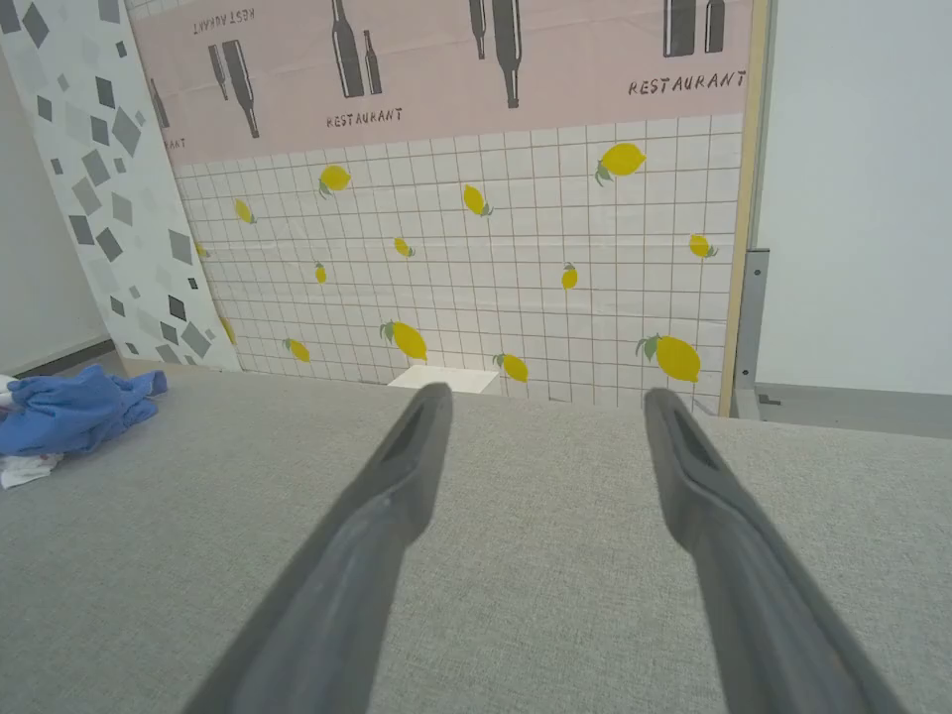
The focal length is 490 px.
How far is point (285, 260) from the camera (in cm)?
113.0
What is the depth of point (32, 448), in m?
0.385
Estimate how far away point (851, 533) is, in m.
0.280
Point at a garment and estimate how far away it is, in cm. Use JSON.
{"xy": [75, 413], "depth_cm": 40.5}
